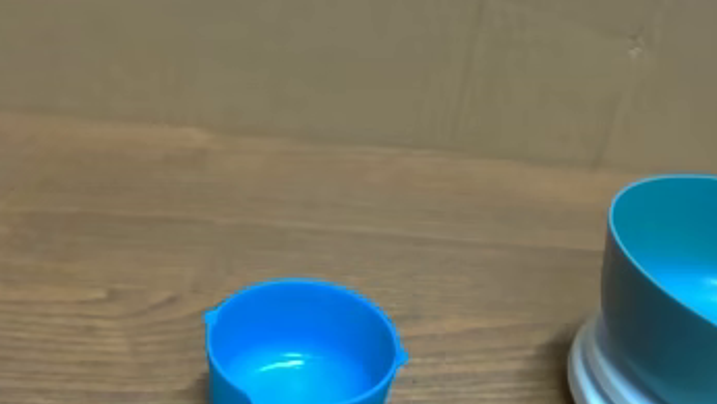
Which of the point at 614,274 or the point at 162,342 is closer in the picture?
the point at 614,274

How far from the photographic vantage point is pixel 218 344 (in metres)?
0.301

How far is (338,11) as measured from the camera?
0.575 metres

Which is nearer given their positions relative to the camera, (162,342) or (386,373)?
(386,373)

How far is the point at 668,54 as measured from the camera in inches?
24.00

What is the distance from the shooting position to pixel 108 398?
1.023ft

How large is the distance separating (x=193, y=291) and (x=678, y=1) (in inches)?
18.77

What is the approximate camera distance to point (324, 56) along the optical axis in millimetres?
591

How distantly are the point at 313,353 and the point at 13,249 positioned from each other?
0.206m

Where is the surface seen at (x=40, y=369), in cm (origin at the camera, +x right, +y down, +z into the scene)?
(-15.6, 8.2, 32.2)

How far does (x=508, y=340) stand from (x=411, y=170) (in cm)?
22.3

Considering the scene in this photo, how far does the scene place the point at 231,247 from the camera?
0.443 meters

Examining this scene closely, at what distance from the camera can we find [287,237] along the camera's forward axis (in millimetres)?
463

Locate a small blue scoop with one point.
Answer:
(291,402)

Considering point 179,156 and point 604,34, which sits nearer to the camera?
point 179,156

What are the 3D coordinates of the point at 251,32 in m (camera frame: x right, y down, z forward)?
(-0.091, -0.144, 0.579)

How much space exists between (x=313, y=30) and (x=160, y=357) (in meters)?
0.335

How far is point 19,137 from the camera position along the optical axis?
0.543m
